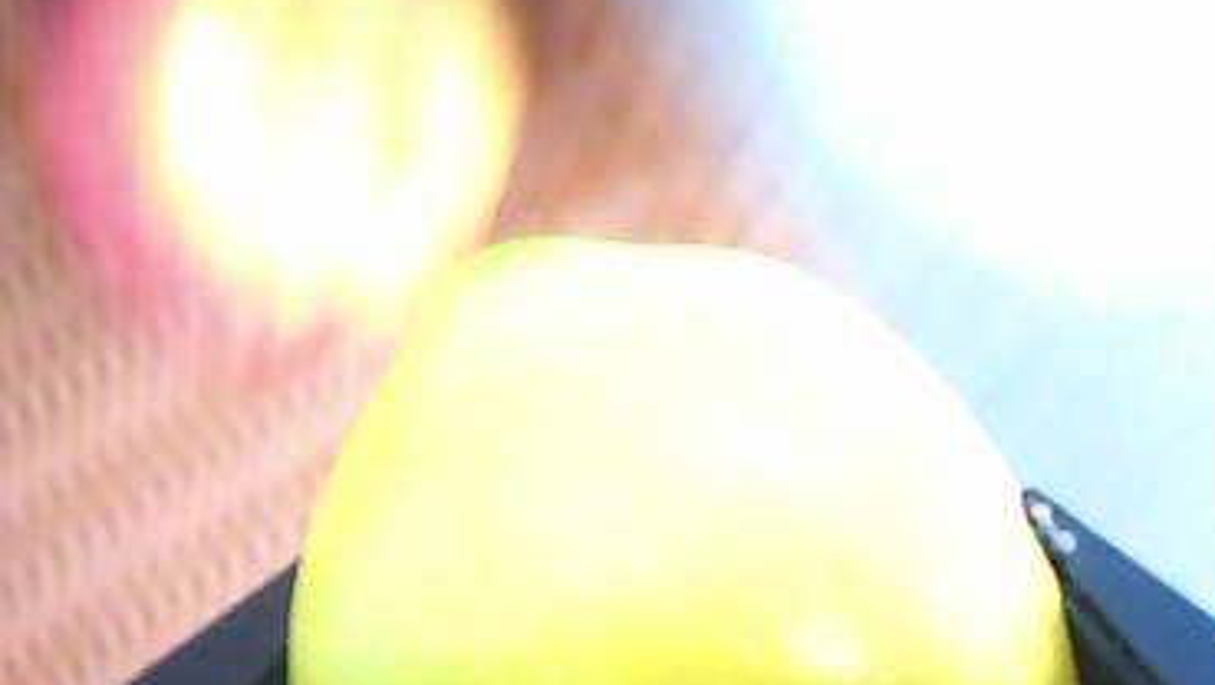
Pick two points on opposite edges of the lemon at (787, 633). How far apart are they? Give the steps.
Real size ~ 5.2 cm
Endpoints: (291, 633), (1068, 633)
Apparent size = 1068 - 291 = 777 px
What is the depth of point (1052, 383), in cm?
32.4
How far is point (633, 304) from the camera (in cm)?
10.4
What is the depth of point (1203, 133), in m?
0.32
